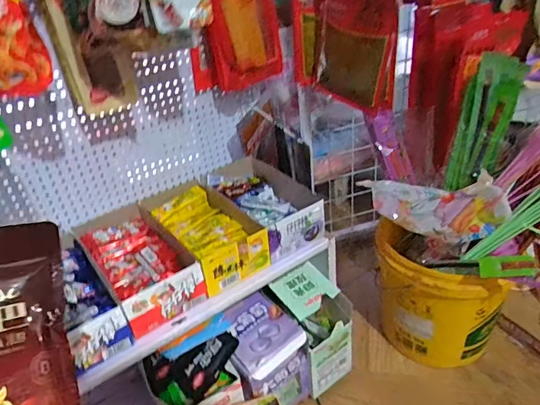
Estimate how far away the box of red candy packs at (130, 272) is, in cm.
71.6
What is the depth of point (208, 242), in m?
0.739
